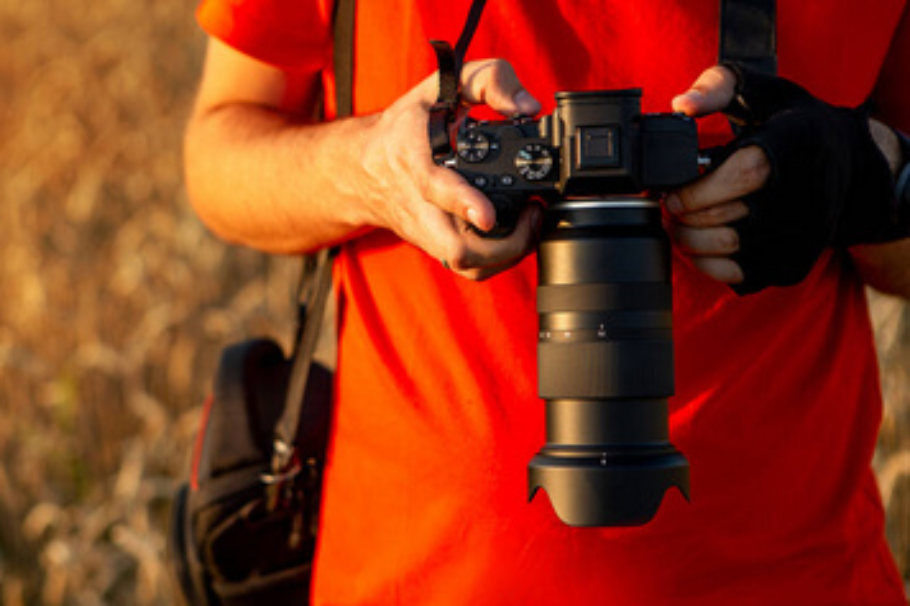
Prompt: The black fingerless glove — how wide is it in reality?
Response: approximately 9.8 centimetres

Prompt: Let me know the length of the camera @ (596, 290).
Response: approximately 22.3 centimetres

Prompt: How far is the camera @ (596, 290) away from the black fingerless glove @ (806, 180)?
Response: approximately 12.0 centimetres

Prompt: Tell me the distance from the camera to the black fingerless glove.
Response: approximately 118.9 centimetres

